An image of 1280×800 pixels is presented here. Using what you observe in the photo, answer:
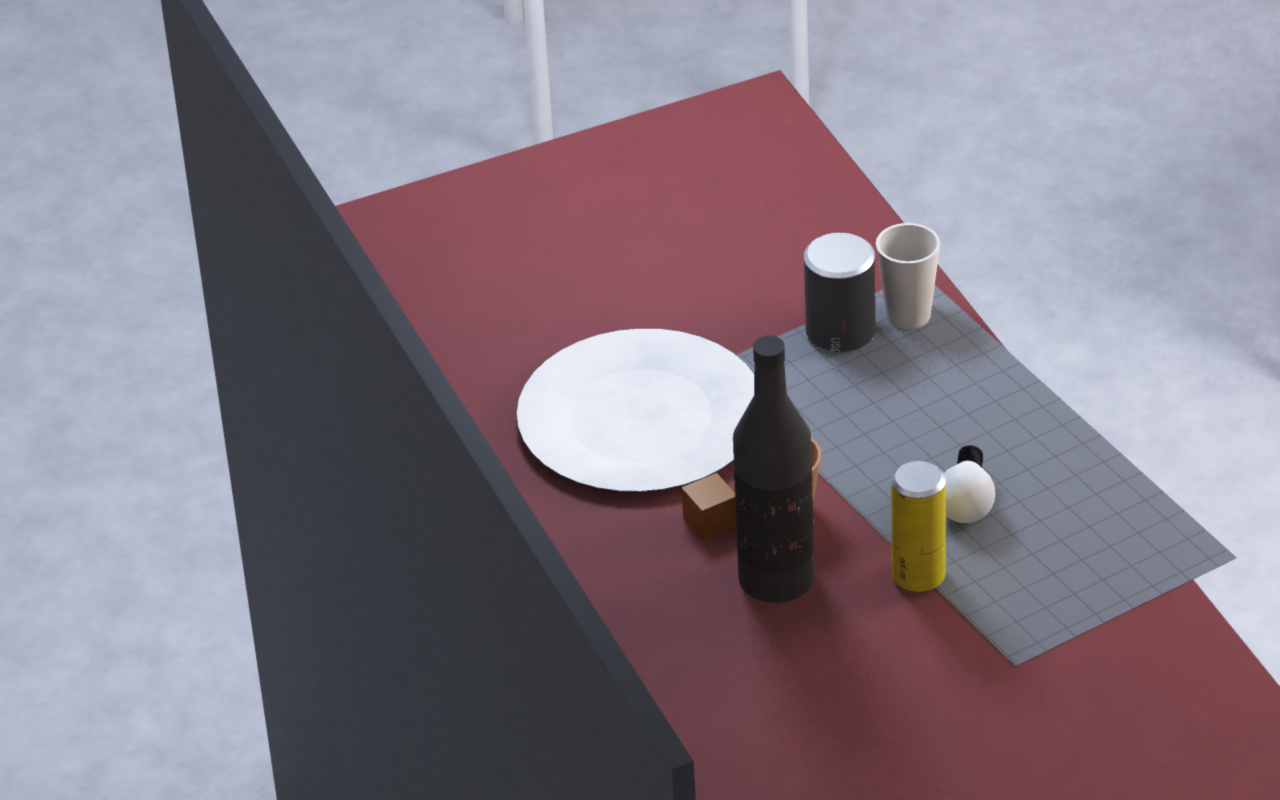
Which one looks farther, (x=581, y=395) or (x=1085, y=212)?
(x=1085, y=212)

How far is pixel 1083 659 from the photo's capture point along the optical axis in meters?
4.149

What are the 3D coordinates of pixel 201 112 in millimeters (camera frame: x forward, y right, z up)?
(4473, -459, 301)

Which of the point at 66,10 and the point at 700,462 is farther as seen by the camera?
the point at 66,10

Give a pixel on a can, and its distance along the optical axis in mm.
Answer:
[918,526], 4166 mm

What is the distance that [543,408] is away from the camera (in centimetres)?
444.8

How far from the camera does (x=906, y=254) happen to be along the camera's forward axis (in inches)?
178.44

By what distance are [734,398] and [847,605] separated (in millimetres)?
323

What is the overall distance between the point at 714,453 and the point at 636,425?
9.8cm

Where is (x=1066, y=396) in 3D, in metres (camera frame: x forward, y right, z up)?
(5.842, 0.583, 0.005)

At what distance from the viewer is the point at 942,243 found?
6.105m

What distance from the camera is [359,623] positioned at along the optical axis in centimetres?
451.3

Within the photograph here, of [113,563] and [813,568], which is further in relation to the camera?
[113,563]

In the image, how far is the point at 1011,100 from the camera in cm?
635.3

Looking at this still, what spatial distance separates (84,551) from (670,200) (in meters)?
1.313

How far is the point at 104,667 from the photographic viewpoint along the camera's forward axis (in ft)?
18.127

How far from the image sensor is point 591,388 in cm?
447.9

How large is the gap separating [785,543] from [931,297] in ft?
1.495

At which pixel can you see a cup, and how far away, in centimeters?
(908, 273), 447.4 centimeters
